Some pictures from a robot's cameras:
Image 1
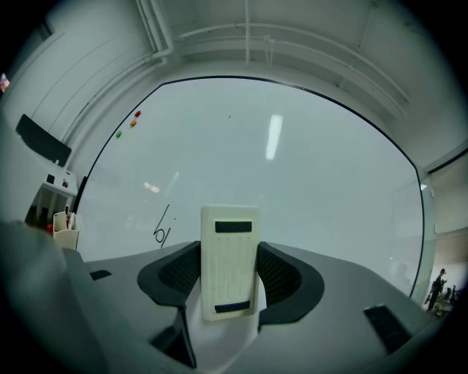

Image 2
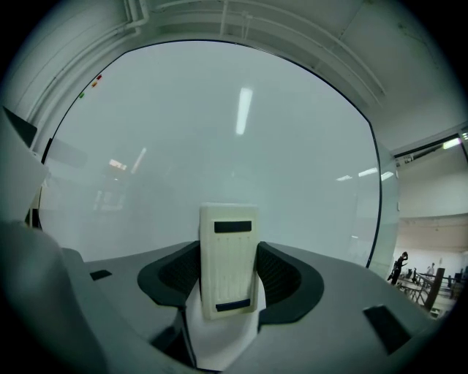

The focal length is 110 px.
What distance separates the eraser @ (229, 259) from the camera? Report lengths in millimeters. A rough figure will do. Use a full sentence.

Seen from the camera, the eraser @ (229, 259) lies at a depth of 83 millimetres.

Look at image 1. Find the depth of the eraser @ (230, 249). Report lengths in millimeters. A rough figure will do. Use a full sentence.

The camera is separated from the eraser @ (230, 249) by 93 millimetres.

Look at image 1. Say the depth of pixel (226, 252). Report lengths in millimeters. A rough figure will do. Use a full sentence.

From the lens, pixel (226, 252) is about 92 millimetres away.

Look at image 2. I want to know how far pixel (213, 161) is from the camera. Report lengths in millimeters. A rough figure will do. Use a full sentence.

Pixel (213, 161) has a depth from the camera of 133 millimetres.

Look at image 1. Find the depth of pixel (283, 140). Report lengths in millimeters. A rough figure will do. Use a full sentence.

Along the camera's viewing axis, pixel (283, 140) is 177 millimetres out.

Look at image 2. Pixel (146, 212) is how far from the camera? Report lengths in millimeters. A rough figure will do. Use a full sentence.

From the lens, pixel (146, 212) is about 113 millimetres away.

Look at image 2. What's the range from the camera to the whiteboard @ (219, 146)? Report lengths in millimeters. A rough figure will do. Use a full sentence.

Seen from the camera, the whiteboard @ (219, 146) lies at a depth of 138 millimetres.

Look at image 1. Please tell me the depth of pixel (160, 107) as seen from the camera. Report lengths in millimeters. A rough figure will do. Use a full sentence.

The depth of pixel (160, 107) is 277 millimetres.

